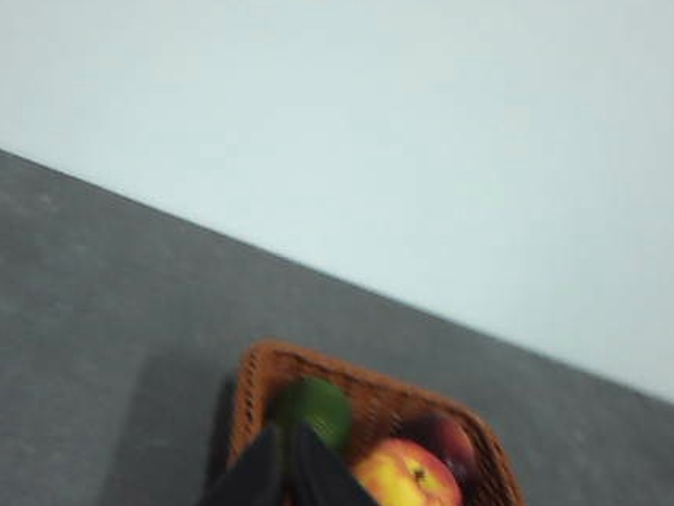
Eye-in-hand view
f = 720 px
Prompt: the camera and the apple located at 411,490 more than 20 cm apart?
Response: Yes

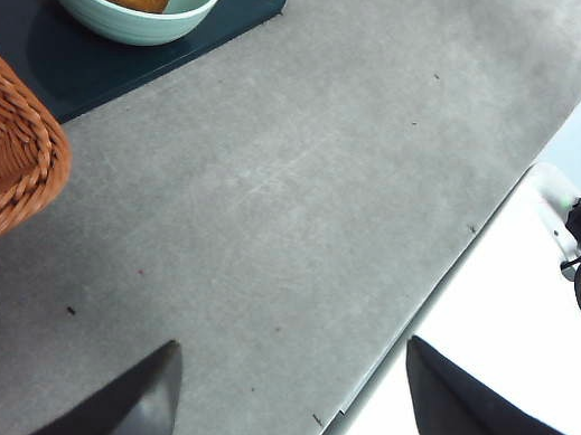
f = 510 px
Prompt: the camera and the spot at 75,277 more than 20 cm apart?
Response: Yes

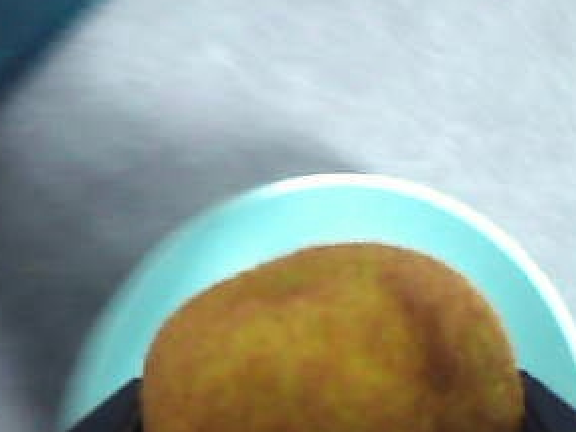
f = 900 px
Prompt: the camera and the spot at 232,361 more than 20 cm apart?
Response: No

